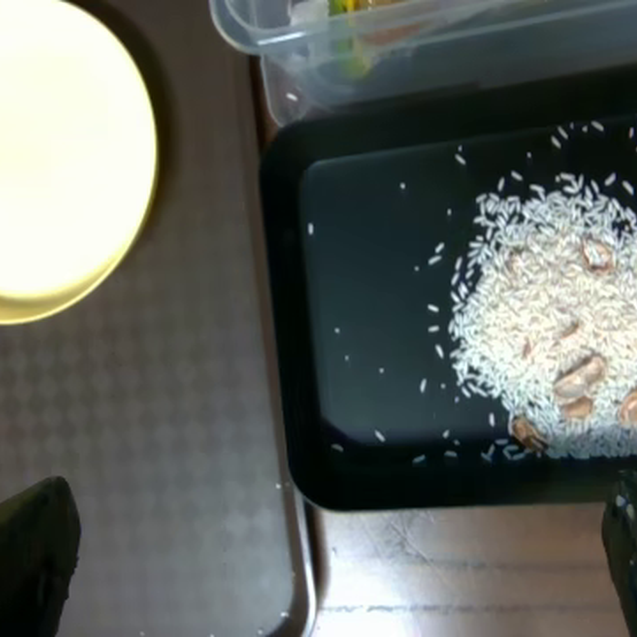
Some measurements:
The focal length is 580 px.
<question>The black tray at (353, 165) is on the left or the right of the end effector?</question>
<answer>My answer: right.</answer>
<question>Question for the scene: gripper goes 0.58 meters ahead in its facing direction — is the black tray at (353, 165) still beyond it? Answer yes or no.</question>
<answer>no</answer>
